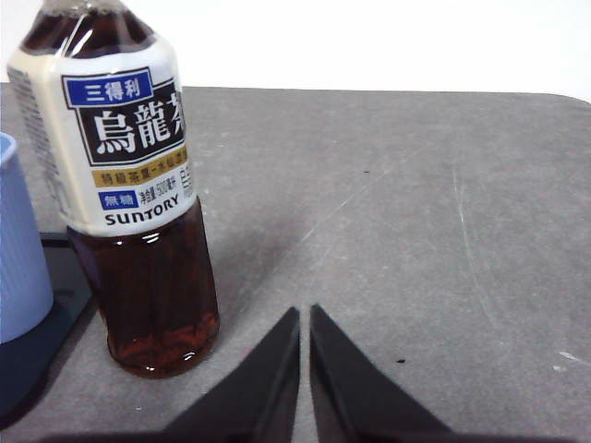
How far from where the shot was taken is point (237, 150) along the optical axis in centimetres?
48.3

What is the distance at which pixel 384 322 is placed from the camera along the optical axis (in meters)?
0.272

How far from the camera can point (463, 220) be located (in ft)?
1.219

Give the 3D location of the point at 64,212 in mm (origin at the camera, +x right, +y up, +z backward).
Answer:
(-103, 3, -181)

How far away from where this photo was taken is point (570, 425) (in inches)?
8.46

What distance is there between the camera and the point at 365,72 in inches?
26.20

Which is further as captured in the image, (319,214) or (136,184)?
(319,214)

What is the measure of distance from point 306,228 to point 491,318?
15.8cm

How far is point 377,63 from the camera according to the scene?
65.6cm

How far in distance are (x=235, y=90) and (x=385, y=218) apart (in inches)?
15.76

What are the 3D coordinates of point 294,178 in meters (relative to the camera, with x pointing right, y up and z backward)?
(-0.009, 0.043, -0.430)

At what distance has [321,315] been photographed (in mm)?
114

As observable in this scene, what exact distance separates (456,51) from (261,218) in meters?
0.461

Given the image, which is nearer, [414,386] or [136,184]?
[136,184]

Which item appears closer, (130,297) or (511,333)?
(130,297)

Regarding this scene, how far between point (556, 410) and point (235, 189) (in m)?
0.305

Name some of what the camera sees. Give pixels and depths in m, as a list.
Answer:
- dark tea bottle [139,204]: 0.176 m

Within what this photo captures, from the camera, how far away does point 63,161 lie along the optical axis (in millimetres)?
162
